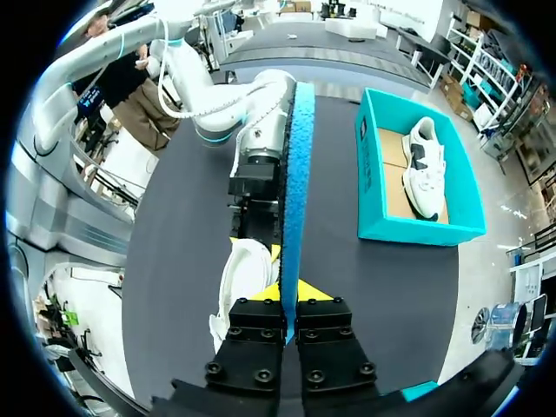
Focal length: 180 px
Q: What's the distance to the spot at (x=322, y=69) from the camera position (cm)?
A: 77.3 cm.
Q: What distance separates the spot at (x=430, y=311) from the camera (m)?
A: 0.303 m.
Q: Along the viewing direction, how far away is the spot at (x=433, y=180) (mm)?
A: 340 mm.
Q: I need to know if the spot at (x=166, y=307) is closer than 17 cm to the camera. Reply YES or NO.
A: NO.
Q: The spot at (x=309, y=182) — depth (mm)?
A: 436 mm.
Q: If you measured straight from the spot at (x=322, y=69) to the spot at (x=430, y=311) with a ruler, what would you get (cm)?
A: 116.0 cm.
